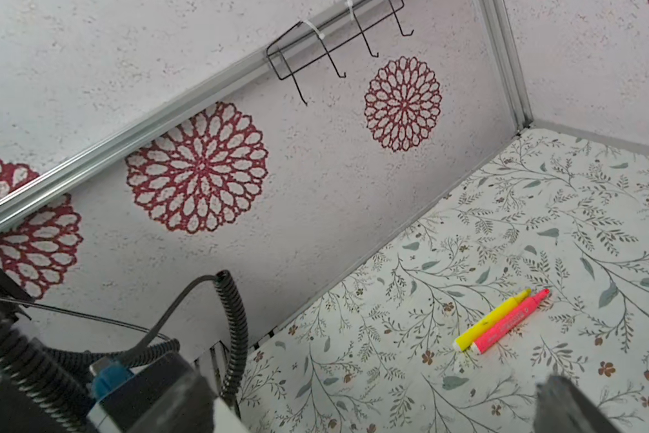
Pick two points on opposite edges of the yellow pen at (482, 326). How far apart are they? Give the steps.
Real size ≈ 11.3 cm
Edges: (458, 347), (525, 289)
Size in the image = √((525 − 458)² + (347 − 289)²) = 89 px
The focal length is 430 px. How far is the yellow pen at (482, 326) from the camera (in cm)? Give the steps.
Distance from the camera = focal length × real size ÷ size in the image = 430 × 11.3 ÷ 89 = 54.6 cm
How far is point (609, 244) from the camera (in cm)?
58.2
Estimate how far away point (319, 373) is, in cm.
61.3
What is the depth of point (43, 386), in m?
0.140
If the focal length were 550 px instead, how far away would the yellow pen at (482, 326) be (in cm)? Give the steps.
Distance from the camera = focal length × real size ÷ size in the image = 550 × 11.3 ÷ 89 = 69.8 cm
